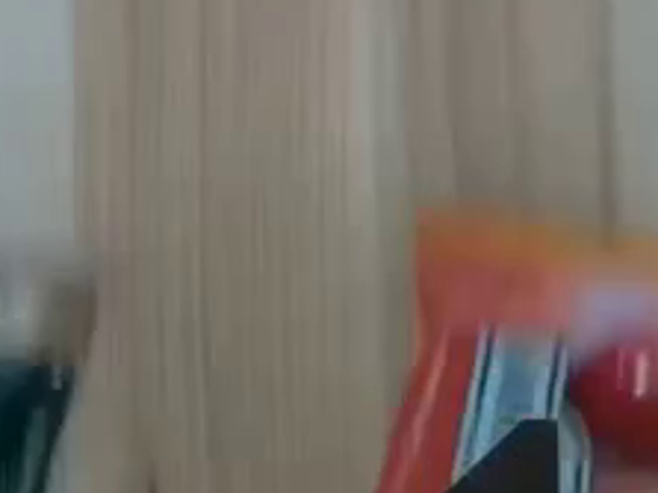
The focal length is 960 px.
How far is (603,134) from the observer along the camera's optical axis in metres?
0.127

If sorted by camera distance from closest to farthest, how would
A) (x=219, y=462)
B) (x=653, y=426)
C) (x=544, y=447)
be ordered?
1. (x=544, y=447)
2. (x=653, y=426)
3. (x=219, y=462)

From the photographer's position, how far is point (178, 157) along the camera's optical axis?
14.4cm

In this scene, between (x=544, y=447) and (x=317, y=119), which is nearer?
(x=544, y=447)

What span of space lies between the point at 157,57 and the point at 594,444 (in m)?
0.082

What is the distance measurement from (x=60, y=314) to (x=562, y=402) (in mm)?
72

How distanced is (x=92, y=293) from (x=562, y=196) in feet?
0.222

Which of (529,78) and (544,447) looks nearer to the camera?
(544,447)

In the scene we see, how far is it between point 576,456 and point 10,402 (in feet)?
0.258

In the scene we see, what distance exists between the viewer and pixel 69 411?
0.479 feet

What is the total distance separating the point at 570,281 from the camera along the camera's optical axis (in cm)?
12.7

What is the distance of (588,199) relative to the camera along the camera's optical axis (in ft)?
0.417

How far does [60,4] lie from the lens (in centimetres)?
15.1

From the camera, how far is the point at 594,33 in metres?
0.129

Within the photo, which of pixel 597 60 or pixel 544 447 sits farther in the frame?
pixel 597 60

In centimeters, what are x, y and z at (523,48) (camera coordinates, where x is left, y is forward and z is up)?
(-2.7, 13.1, 2.7)

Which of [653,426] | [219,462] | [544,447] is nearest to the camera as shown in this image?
[544,447]

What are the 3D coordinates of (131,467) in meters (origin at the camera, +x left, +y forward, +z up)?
(0.027, 0.143, -0.031)

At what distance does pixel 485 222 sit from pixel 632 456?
0.122 ft

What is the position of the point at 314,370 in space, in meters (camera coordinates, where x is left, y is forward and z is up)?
(0.001, 0.136, -0.017)

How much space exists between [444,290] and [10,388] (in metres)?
0.062

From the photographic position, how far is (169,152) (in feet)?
0.475

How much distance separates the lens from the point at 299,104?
14.0cm
